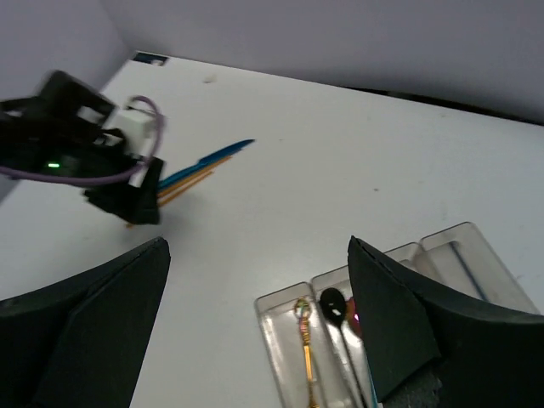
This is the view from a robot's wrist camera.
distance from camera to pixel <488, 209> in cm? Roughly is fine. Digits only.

51

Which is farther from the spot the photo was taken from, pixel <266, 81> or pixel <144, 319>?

pixel <266, 81>

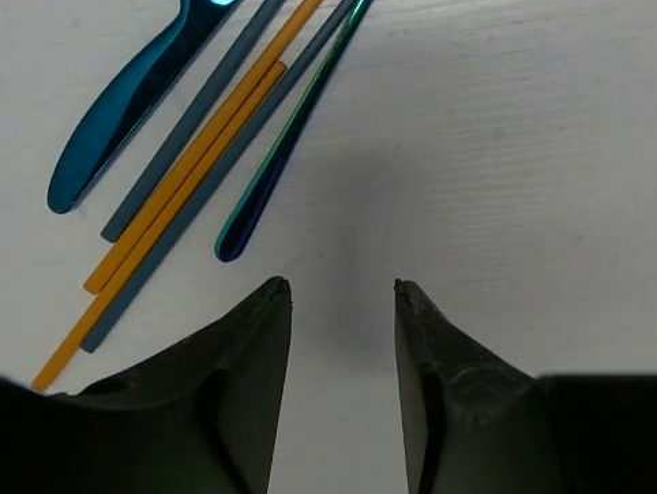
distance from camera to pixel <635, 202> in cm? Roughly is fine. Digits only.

20

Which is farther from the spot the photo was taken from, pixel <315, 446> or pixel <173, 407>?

pixel <315, 446>

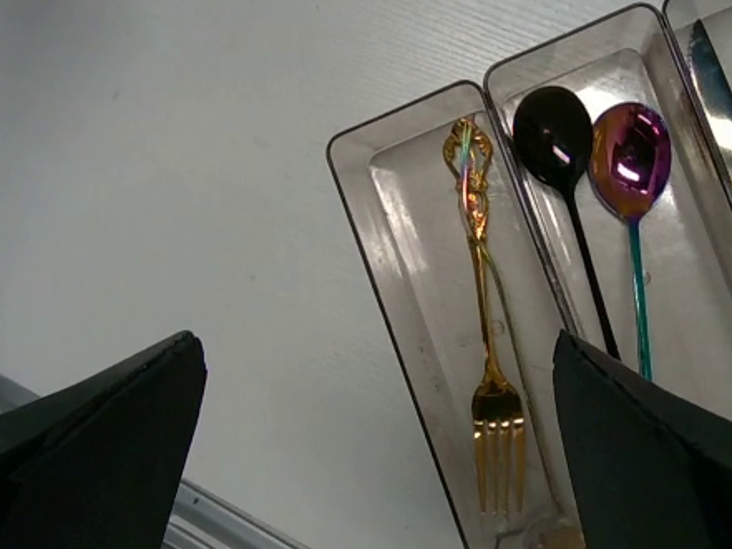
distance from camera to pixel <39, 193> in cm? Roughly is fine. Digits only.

43

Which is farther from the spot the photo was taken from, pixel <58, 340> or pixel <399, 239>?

pixel <58, 340>

